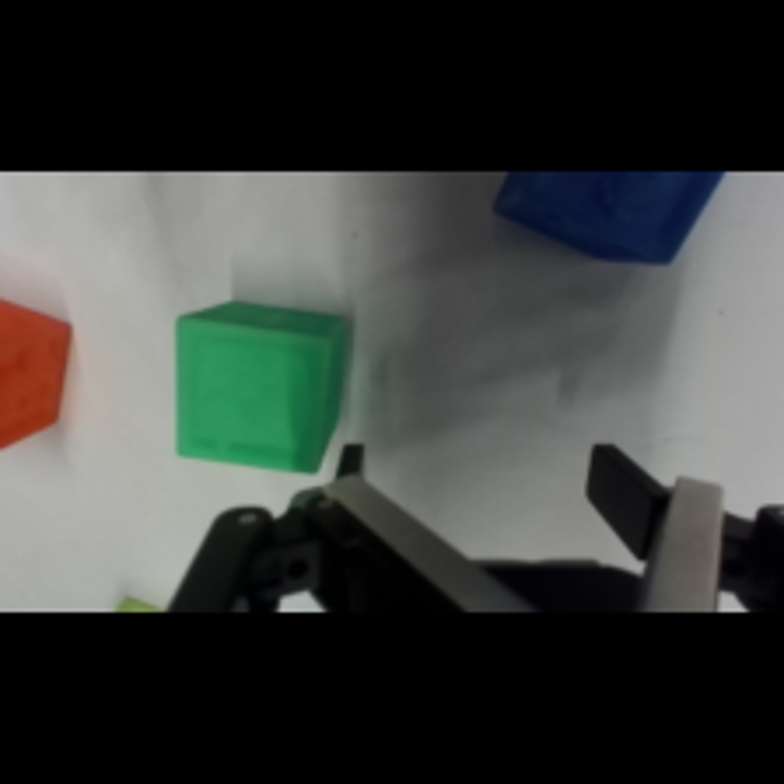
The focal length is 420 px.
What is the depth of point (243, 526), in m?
0.097
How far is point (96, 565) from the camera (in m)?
0.232
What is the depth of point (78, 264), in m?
0.188
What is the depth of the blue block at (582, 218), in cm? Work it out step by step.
True size ≈ 6.3 cm
Edges: (509, 218), (694, 218)
Size in the image = 694 − 509 = 185 px
Distance = focal length × true size ÷ size in the image = 420 × 6.3 ÷ 185 = 14.3 cm
